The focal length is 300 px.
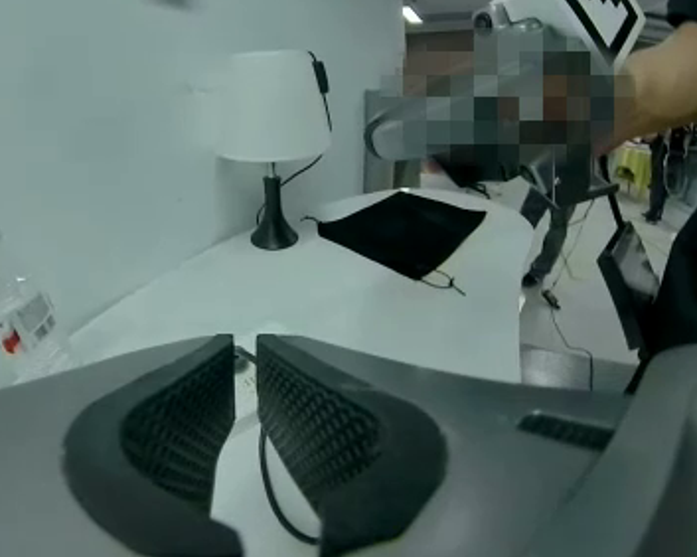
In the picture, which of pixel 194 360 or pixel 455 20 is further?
pixel 455 20

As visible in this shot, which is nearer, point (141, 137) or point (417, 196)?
point (141, 137)

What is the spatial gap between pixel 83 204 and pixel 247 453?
1.193ft

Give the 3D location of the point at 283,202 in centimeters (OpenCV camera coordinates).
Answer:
(-16.3, -19.3, 74.2)

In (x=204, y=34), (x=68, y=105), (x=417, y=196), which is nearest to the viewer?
(x=68, y=105)

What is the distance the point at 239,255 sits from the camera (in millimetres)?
534

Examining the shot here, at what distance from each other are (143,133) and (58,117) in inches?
5.24

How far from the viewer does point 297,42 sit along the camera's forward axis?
0.606 m

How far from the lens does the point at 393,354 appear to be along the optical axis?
39.2cm

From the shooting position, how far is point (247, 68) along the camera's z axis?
1.141 ft

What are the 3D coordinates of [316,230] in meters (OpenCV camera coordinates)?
(-0.065, -0.102, 0.638)

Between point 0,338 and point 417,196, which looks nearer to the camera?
point 0,338

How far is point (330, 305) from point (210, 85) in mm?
433

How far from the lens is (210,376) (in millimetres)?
93

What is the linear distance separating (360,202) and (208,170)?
1.360ft

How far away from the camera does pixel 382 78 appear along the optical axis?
4.259ft

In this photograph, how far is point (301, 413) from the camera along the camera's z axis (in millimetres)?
95

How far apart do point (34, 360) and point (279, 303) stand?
12.57 inches

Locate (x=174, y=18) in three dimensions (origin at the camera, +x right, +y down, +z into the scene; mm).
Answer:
(-250, -404, 293)

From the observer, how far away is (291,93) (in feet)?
1.272

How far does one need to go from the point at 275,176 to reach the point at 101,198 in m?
0.313

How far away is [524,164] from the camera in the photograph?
213 millimetres

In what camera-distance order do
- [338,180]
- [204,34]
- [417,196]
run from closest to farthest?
[204,34] < [417,196] < [338,180]
